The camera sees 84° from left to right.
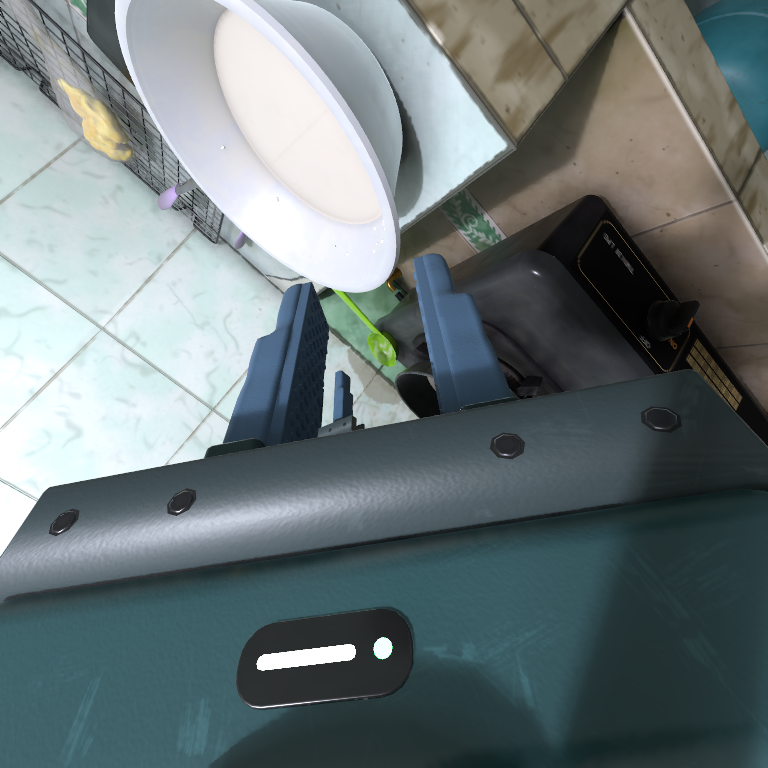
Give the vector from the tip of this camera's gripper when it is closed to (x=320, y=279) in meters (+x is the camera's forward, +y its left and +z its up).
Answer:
(0.255, 0.055, 0.068)

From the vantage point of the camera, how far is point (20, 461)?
0.615 meters

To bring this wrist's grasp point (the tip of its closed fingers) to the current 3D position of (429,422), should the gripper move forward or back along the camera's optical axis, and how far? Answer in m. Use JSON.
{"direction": "back", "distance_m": 0.083}

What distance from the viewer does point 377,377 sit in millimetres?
864

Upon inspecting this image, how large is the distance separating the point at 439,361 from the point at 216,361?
704mm

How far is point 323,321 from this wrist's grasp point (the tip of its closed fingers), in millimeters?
19

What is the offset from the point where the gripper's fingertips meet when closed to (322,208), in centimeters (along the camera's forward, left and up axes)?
(24.9, 5.2, 13.4)

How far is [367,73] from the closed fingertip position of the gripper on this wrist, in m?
0.202

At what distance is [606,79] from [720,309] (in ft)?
0.974

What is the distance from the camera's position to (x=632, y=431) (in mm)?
57

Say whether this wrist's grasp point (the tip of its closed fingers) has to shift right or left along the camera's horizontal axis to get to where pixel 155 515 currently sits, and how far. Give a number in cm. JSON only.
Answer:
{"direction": "left", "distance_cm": 3.0}

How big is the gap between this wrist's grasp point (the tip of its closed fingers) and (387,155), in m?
0.174

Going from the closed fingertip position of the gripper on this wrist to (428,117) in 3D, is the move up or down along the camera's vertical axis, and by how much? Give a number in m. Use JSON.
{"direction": "up", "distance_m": 0.159}

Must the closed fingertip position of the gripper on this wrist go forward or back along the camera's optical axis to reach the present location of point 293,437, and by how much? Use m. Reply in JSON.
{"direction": "back", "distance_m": 0.053}

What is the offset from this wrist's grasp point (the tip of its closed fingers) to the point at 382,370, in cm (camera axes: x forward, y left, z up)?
(72.0, -0.2, -0.4)

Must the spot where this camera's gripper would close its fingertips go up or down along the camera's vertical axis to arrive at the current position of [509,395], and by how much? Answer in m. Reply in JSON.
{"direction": "down", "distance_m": 0.034}

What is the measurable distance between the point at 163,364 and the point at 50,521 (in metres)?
0.702

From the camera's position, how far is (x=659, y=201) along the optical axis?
442mm

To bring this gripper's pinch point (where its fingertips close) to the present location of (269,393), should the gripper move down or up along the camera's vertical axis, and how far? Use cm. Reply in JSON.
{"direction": "down", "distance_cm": 3.4}

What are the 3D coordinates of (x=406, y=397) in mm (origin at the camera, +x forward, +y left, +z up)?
(697, -37, -22)
